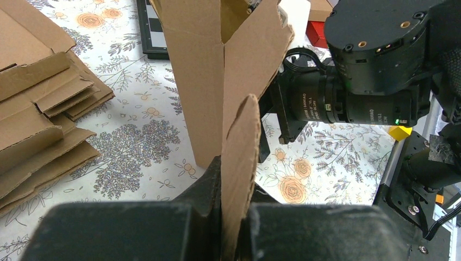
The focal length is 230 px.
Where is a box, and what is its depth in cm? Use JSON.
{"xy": [314, 31], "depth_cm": 53.5}
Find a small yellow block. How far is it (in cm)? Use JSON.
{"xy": [399, 132], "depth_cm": 43.6}
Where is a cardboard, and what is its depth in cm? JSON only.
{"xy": [216, 80], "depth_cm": 18.6}
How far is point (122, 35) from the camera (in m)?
0.378
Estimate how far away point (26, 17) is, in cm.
29.6
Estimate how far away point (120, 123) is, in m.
0.298
